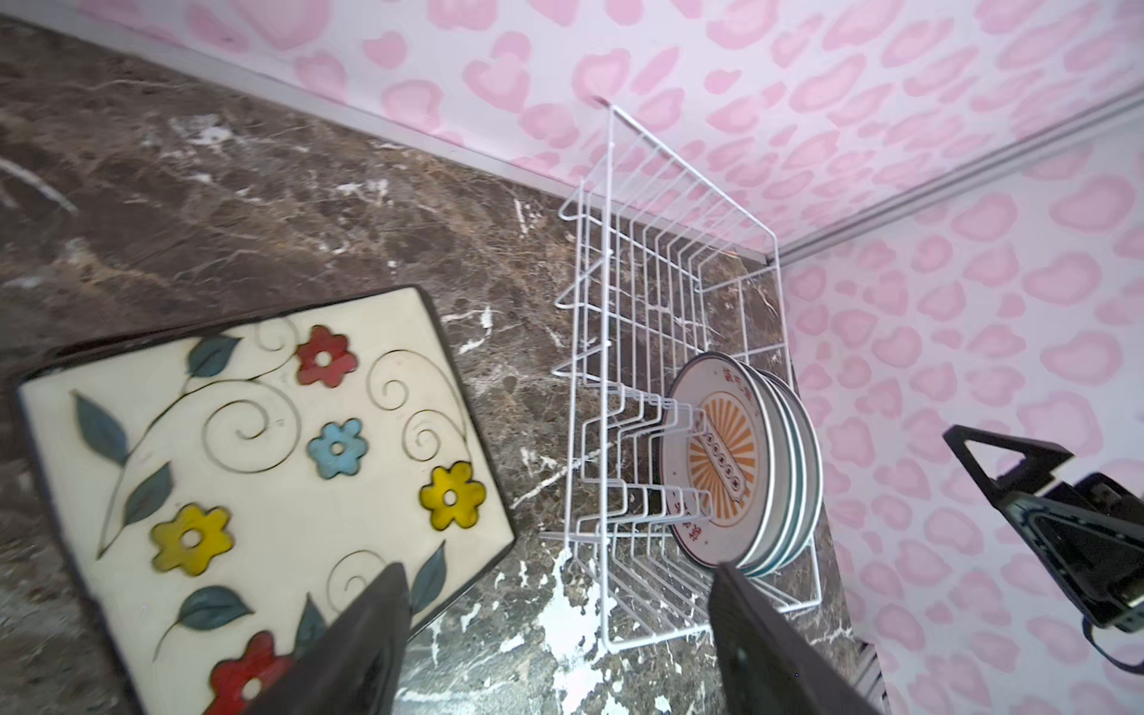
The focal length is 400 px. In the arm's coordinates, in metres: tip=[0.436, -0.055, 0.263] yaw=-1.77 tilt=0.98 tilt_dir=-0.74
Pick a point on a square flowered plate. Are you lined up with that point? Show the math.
Square flowered plate: at (260, 455)
Going straight down, the gripper lands at: (354, 530)
Offset right in the image ≈ -0.059 m
Offset up in the image ≈ 0.042 m
Image right, in the arm's axes = (cos(yaw), sin(yaw)) = (cos(-1.77), sin(-1.77)) = (-0.198, -0.980)
Image up, in the arm's axes = (-sin(yaw), cos(yaw)) = (0.980, -0.198)
Move = offset right × image right + offset up × image up = -0.059 × (-0.198, -0.980) + 0.042 × (0.980, -0.198) = (0.053, 0.050) m
Goal = tip + move = (0.436, -0.055) + (0.053, 0.050) = (0.489, -0.005) m
Length of the move = √(0.053² + 0.050²) = 0.073 m
Lined up (within 0.02 m)? 0.073 ≥ 0.02, so no
